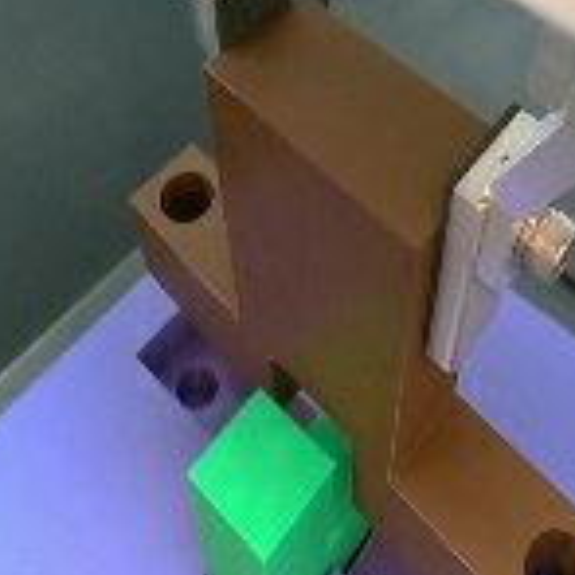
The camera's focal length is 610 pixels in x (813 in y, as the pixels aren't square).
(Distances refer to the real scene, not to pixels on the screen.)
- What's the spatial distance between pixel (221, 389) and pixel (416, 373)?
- 151 mm
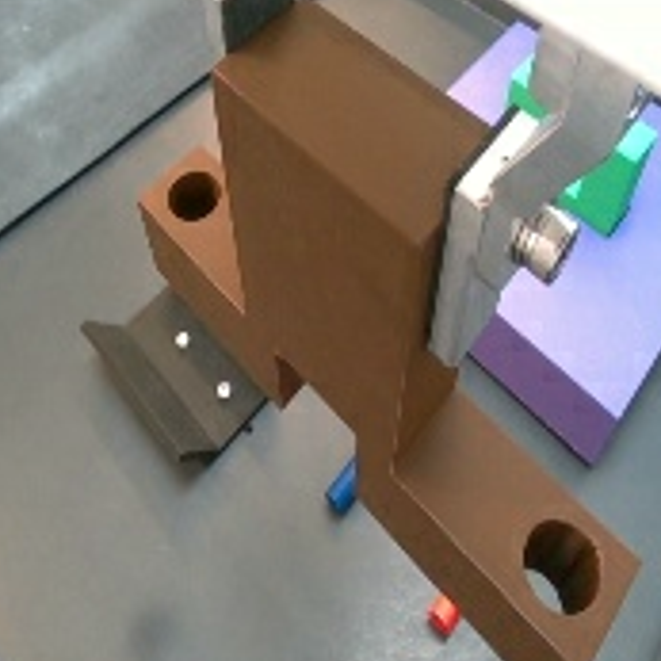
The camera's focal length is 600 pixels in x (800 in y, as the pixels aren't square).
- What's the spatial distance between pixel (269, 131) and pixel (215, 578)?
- 309 mm
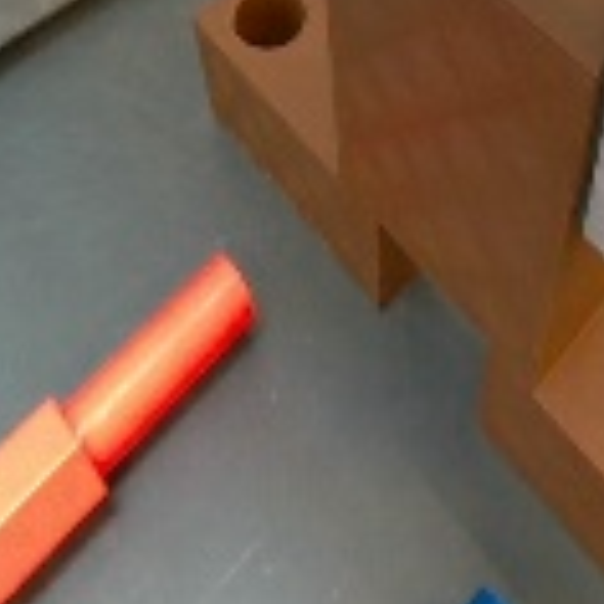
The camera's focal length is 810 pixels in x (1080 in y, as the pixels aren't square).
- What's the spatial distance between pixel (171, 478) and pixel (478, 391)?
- 75 mm
